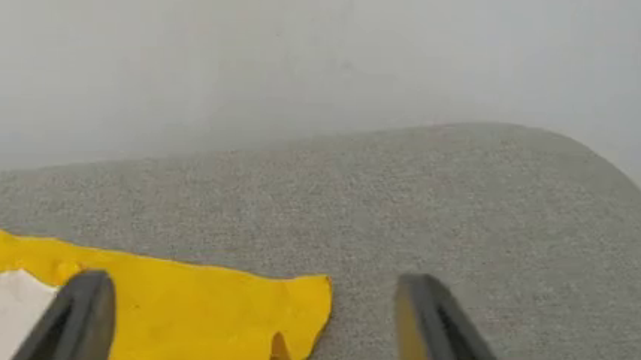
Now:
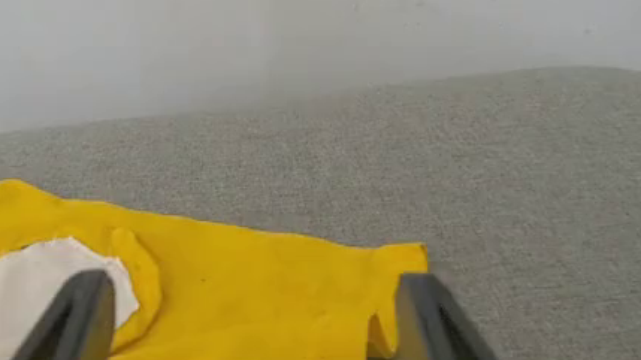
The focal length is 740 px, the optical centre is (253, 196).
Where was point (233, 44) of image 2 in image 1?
[178, 97]
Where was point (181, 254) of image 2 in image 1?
[119, 284]
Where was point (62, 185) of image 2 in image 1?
[14, 224]
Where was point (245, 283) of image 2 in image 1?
[174, 309]
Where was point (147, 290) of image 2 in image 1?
hidden
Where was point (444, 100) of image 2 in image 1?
[361, 151]
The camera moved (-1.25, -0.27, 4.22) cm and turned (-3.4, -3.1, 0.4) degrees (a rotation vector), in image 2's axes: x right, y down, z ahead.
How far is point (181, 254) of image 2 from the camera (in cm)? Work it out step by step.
Match in image 1: (119, 284)
Lens distortion: small
Without the rotation = (119, 284) rotated by (3.4, 3.1, -0.4) degrees = (161, 240)
Parallax in x = 161 - 181 = -20 px
Pixels from centre = 161 - 253 = -92 px
Depth = (focal length · move right - pixels from centre · move ahead) / parallax = (740 · (-1.25) - (-92) · 4.22) / (-20) = (-925 - (-388.24)) / (-20) = -536.76 / (-20) = 26.8 cm
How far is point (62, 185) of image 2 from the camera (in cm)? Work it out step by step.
Match in image 1: (14, 224)
Lens distortion: small
Without the rotation = (14, 224) rotated by (3.4, 3.1, -0.4) degrees = (58, 181)
Parallax in x = 58 - 62 = -4 px, too small to triangulate
Depth by eye ≈ 33.1 cm
